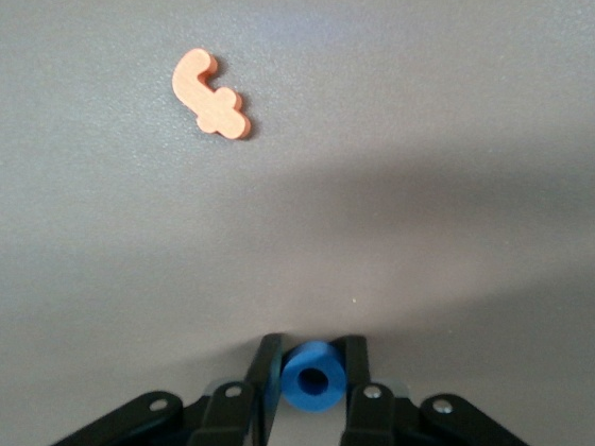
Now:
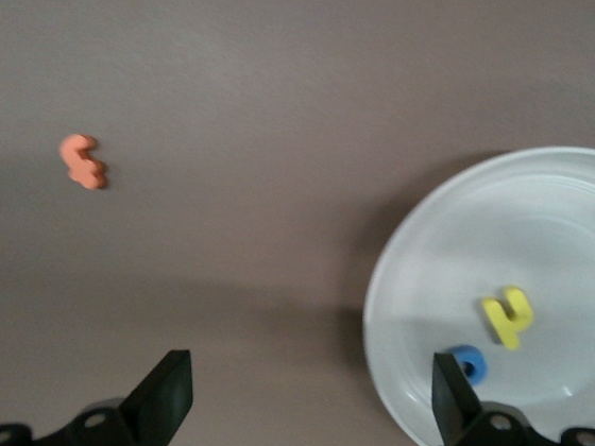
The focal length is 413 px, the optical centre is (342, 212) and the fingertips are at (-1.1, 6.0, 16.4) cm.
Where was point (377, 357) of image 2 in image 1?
out of view
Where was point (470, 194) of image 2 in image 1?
out of view
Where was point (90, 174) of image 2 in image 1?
[226, 113]
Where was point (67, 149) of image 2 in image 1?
[183, 77]
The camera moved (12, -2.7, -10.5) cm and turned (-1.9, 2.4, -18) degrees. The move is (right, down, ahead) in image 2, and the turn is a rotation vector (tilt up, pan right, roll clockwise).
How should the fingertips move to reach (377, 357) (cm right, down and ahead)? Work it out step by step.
Match in image 1: out of view, so can't triangulate
Depth by eye: about 23.6 cm
Right of the camera = (x - centre x) * depth / focal length = (377 - 342) * 23.6 / 413 = 2.0 cm
Down from the camera = (y - centre y) * depth / focal length = (357 - 212) * 23.6 / 413 = 8.3 cm
Offset = (right, down, depth) - fingertips = (2.0, 8.3, 23.6) - (-1.1, 6.0, 16.4) = (3.1, 2.3, 7.2) cm
Is that point where the fingertips would close? no
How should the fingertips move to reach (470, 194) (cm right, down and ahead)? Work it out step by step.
Match in image 1: out of view, so can't triangulate
Depth by eye: about 22.9 cm
Right of the camera = (x - centre x) * depth / focal length = (470 - 342) * 22.9 / 413 = 7.1 cm
Down from the camera = (y - centre y) * depth / focal length = (194 - 212) * 22.9 / 413 = -1.0 cm
Offset = (right, down, depth) - fingertips = (7.1, -1.0, 22.9) - (-1.1, 6.0, 16.4) = (8.2, -7.0, 6.5) cm
Is that point where the fingertips would close? no
